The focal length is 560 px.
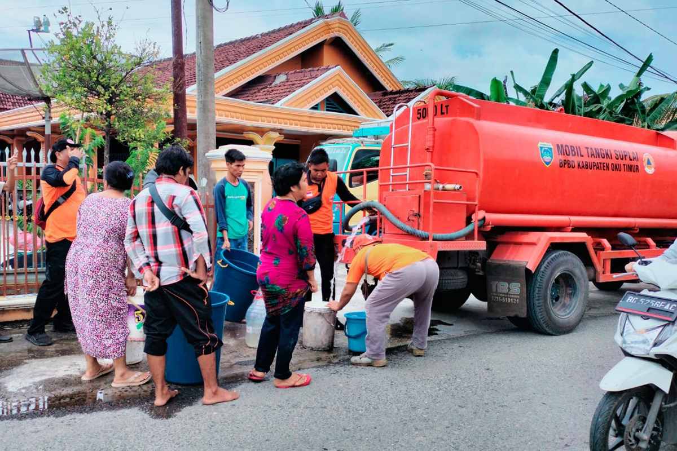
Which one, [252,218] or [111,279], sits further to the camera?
[252,218]

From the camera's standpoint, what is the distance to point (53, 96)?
302 inches

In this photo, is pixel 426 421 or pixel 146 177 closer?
pixel 426 421

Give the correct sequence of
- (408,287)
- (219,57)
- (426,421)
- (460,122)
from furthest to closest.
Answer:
(219,57) → (460,122) → (408,287) → (426,421)

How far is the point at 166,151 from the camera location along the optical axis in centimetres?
394

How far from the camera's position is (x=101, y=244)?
4211mm

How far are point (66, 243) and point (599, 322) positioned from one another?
6.06 meters

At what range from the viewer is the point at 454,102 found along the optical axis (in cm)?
614

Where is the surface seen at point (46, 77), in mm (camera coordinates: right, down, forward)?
(-3939, -1998, 7582)

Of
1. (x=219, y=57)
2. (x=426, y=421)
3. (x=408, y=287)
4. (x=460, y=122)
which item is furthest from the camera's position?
(x=219, y=57)

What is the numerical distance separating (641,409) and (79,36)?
23.8 ft

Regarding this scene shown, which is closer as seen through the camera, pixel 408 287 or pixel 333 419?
pixel 333 419

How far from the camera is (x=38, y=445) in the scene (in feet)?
11.0

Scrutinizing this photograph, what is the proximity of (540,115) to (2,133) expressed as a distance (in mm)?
16365

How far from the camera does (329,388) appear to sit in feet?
14.4

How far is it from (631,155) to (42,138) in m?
14.2

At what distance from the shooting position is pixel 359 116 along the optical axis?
49.4 feet

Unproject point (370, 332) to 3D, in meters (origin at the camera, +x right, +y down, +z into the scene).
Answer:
(0.28, 0.94, 4.91)

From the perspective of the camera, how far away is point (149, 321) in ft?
12.8

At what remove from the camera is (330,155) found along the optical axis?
11.3m

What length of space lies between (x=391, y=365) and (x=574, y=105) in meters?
8.89

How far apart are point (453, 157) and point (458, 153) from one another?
0.26 feet

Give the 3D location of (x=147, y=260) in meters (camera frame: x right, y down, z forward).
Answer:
(-1.32, 0.24, 3.89)
